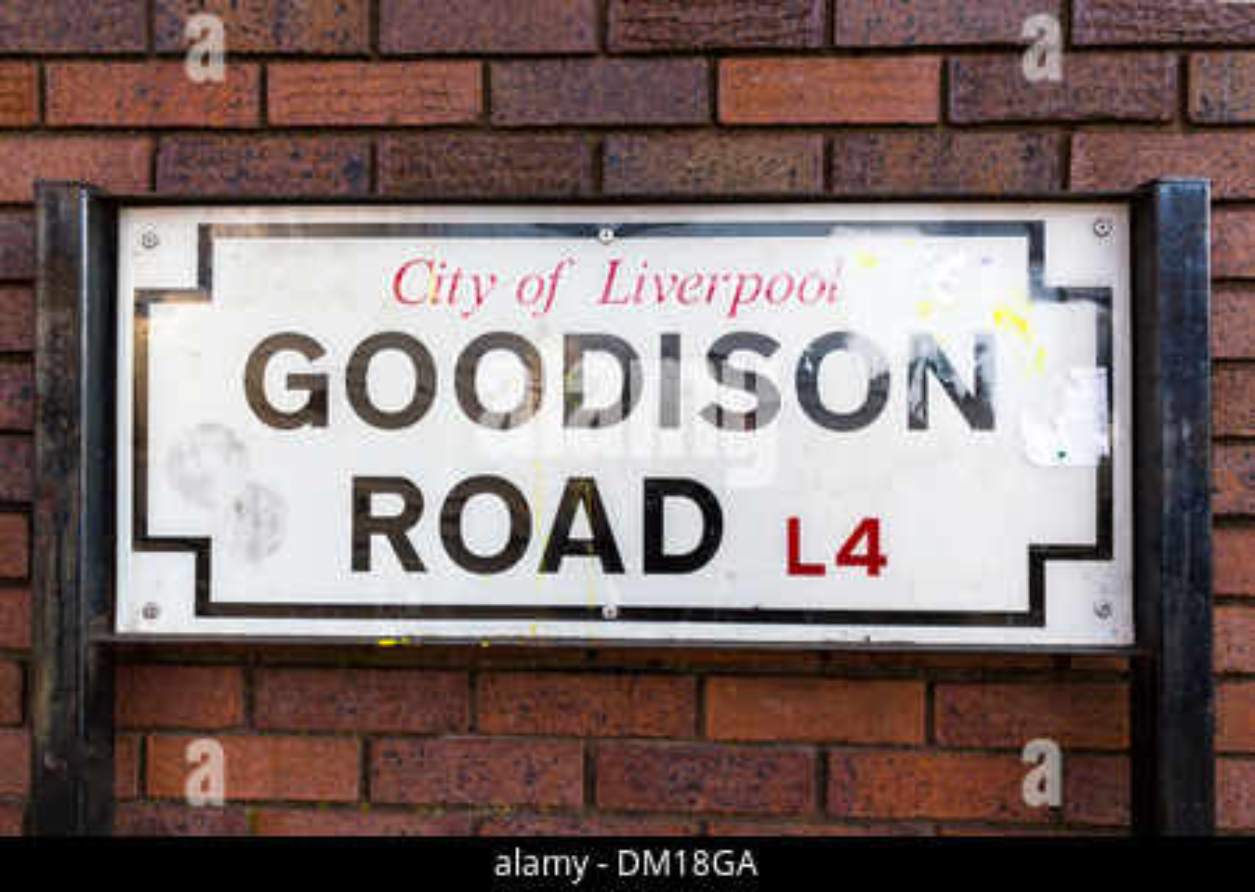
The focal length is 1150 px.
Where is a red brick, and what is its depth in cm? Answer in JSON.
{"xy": [946, 163], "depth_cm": 110.6}
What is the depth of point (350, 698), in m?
1.144
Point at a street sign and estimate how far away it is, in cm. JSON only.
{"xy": [626, 427], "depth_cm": 108.5}
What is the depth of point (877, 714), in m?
1.125
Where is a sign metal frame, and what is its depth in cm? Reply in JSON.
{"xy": [1153, 472], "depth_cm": 104.5}
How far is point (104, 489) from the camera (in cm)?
109.5
